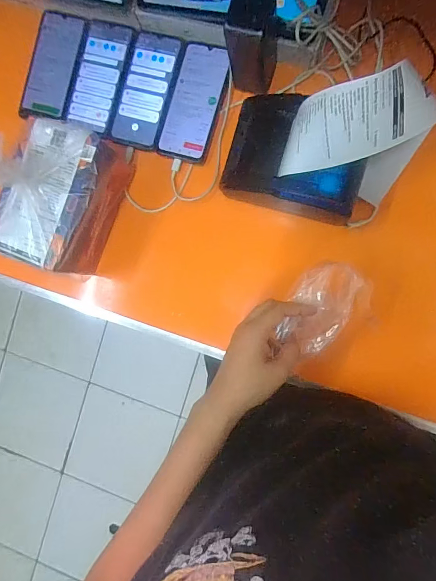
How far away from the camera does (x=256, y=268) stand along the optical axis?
546mm

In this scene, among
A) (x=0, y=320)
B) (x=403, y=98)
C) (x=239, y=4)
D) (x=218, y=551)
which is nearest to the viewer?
(x=218, y=551)

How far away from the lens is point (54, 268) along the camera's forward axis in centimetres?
45.4

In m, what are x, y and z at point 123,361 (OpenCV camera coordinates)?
(-0.374, 0.283, 1.435)

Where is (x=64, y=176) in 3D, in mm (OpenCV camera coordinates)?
(-185, -137, 435)

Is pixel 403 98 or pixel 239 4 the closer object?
pixel 403 98

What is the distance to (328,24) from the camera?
43.6 centimetres

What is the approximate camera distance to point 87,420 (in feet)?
4.826

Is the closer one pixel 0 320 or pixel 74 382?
pixel 0 320

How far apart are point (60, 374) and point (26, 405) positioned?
18.2 centimetres

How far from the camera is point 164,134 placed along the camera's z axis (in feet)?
1.693

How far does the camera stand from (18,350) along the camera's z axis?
1.462 metres

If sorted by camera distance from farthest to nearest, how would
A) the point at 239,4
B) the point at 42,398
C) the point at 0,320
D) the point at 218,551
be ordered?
the point at 42,398
the point at 0,320
the point at 239,4
the point at 218,551

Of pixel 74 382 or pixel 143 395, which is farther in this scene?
pixel 74 382

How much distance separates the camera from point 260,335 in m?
0.398

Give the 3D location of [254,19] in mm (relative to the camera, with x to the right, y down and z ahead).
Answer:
(47, -347, 461)

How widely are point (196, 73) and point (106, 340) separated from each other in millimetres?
1122

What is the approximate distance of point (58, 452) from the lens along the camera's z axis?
5.387ft

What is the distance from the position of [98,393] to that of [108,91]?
3.962ft

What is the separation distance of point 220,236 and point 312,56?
10.50 inches

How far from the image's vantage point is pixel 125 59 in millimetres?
513

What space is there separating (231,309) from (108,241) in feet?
0.699

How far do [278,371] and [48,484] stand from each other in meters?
1.692
